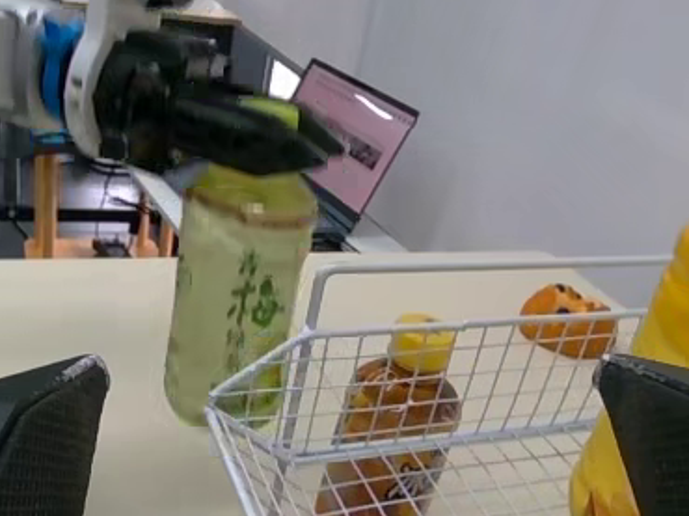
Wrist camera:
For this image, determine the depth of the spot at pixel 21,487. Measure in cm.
Roughly 6.8 cm from the viewpoint.
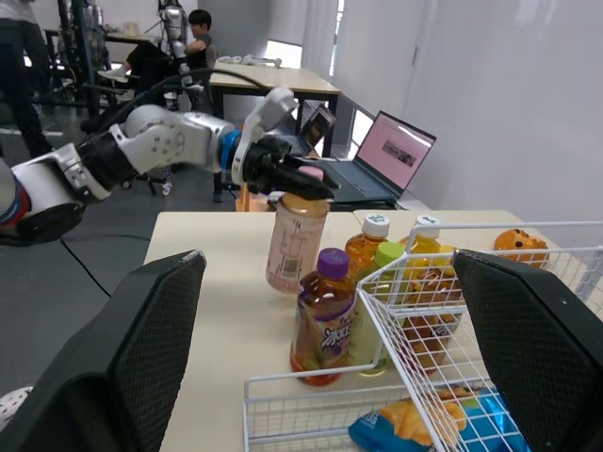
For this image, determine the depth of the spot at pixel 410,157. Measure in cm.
Roughly 115.6 cm from the viewpoint.
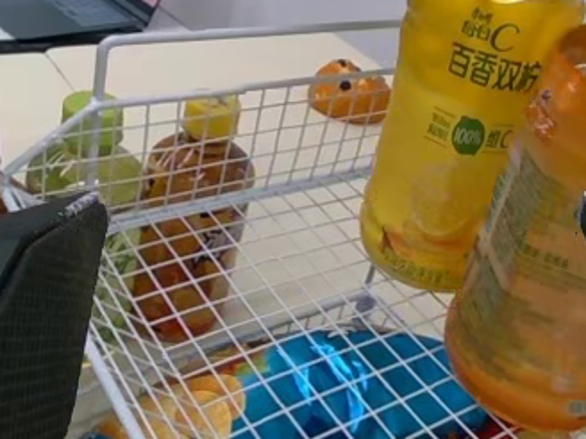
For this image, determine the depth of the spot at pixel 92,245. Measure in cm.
Roughly 9.7 cm from the viewpoint.
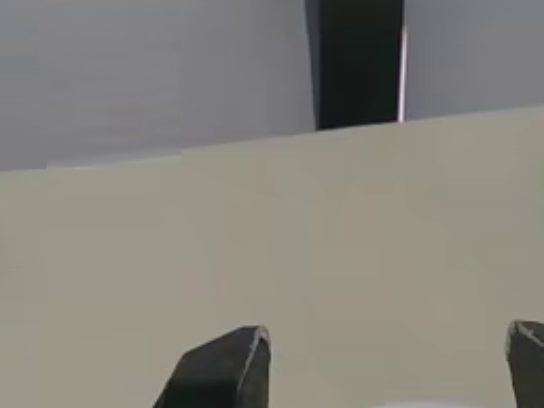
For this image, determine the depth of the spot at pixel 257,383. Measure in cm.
Roughly 8.4 cm from the viewpoint.
